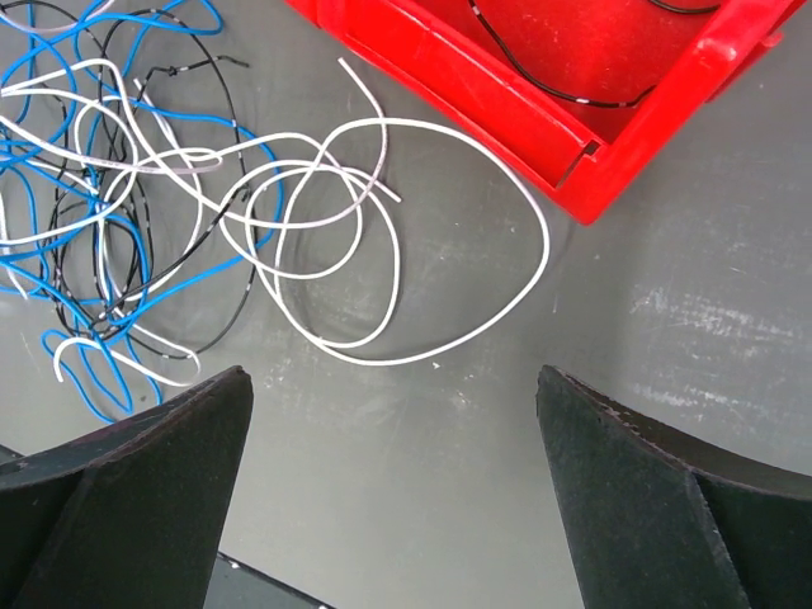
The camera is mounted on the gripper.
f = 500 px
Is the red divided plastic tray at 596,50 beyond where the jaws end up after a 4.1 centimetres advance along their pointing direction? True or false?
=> True.
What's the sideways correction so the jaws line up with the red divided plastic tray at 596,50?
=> Right 72 millimetres.
